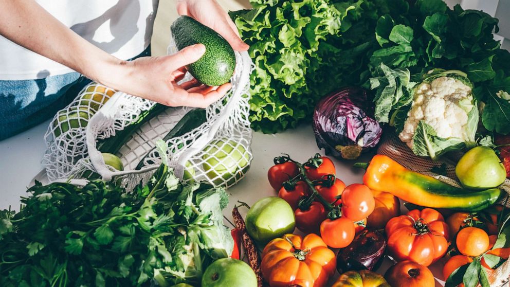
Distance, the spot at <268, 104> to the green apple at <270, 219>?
about 25.1 centimeters
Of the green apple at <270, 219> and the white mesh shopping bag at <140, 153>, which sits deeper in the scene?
the white mesh shopping bag
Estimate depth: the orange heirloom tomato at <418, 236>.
about 83.5 centimeters
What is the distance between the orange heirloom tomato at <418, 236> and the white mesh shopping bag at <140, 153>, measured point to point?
about 48.3 centimeters
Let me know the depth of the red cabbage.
about 97.1 centimeters
